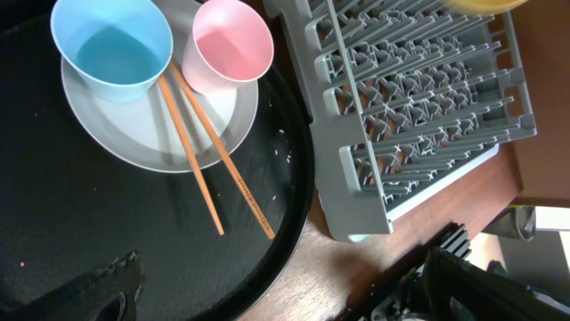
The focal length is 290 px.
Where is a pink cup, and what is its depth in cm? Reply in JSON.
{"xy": [228, 53], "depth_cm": 31.6}
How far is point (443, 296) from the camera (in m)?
0.09
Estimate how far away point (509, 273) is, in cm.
239.3
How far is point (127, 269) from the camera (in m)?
0.09
